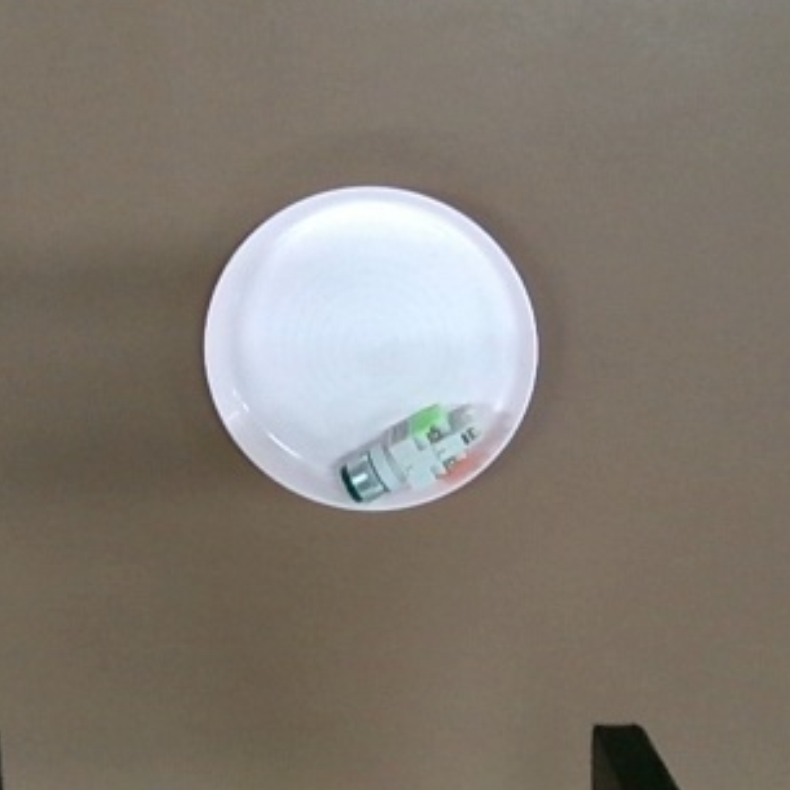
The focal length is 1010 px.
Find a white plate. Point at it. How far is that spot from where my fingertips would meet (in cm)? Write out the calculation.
Where the fingertips would meet: pixel (297, 747), depth ≈ 16.4 cm
White plate: pixel (371, 306), depth ≈ 56.4 cm
Forward = object depth - fingertip depth = 56.4 - 16.4 = 40.0 cm
Right of the fingertips ≈ 1.6 cm
Down from the fingertips ≈ -10.2 cm
Straight-line distance = √(forward² + right² + down²) = √(40.0² + 1.6² + (-10.2)²) = 41.3 cm
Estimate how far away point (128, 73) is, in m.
0.538
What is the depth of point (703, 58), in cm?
51.9
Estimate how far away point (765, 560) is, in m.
0.593
